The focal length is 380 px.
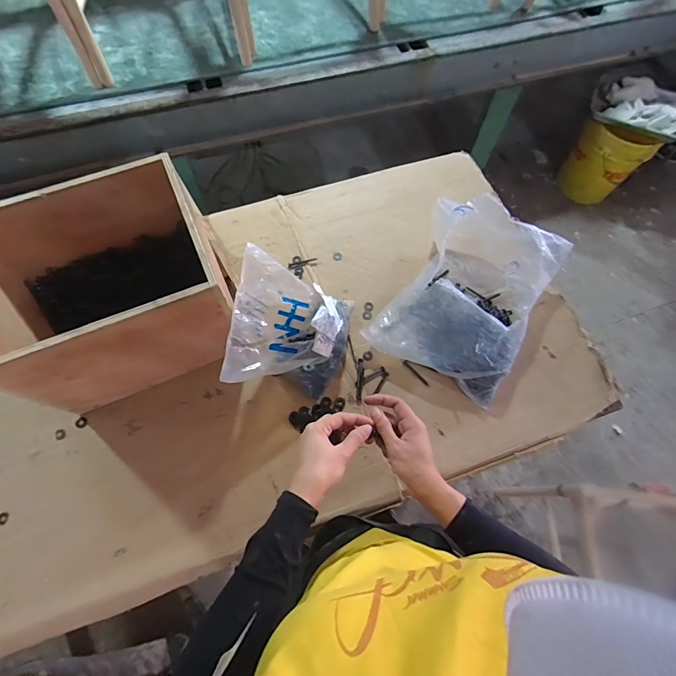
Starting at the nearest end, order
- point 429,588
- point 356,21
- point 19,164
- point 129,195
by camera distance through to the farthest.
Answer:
point 429,588 → point 129,195 → point 19,164 → point 356,21

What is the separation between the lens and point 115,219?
2.130 ft

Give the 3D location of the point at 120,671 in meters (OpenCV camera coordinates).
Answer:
(-0.627, 0.960, 1.099)

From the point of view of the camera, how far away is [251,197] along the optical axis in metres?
1.95

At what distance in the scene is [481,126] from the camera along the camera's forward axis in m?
1.77

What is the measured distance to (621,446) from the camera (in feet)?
4.37

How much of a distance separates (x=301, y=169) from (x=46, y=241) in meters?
1.58

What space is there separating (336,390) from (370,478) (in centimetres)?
16.1

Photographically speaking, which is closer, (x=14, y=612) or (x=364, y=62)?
(x=14, y=612)

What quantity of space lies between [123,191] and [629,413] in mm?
1662

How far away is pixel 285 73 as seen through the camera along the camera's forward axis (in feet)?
4.17

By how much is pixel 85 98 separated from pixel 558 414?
1524 millimetres

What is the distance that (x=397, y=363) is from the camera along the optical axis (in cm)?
71.2

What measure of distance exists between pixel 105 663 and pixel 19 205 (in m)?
1.26

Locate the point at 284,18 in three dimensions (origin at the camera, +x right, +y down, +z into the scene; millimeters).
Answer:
(-196, -1173, 1401)

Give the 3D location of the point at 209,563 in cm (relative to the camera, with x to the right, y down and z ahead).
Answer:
(-19.8, 34.9, 59.1)

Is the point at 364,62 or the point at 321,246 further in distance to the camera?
the point at 364,62

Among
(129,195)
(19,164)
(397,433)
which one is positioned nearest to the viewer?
(397,433)

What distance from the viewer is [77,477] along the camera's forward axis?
64.7 centimetres

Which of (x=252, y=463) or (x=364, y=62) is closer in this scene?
(x=252, y=463)

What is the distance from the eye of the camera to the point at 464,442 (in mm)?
660

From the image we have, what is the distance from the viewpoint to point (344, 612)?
0.26 metres

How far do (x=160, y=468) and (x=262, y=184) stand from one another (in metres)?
1.63
